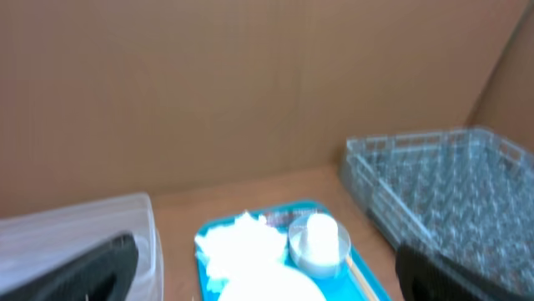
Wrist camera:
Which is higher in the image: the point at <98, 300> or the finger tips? In the image, the finger tips appear higher than the point at <98, 300>.
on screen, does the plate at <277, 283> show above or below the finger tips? The plate at <277, 283> appears below the finger tips in the image.
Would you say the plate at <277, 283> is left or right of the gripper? Right for the plate at <277, 283>.
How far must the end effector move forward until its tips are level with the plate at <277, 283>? 259 mm from the fingertips.
